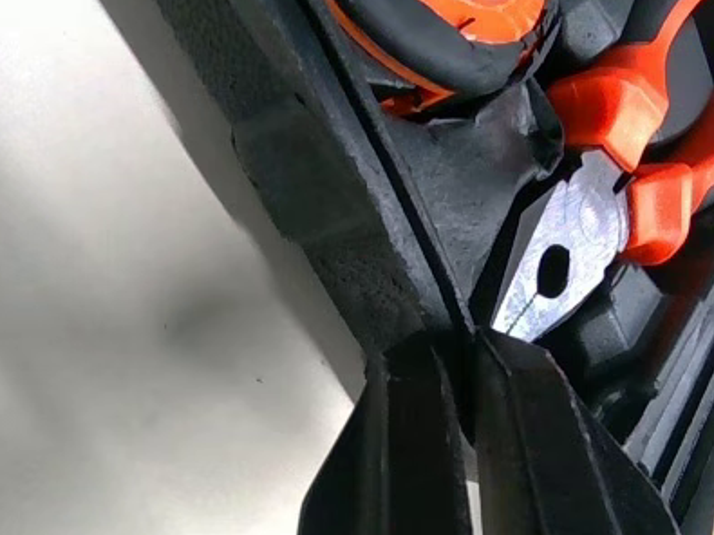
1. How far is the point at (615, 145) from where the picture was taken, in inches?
5.3 in
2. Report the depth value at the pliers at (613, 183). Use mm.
135 mm
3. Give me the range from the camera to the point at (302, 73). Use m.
0.090 m
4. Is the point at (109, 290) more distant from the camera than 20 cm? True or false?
false
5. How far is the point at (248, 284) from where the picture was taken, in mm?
110 mm
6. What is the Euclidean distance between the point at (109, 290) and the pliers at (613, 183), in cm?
9.2 cm
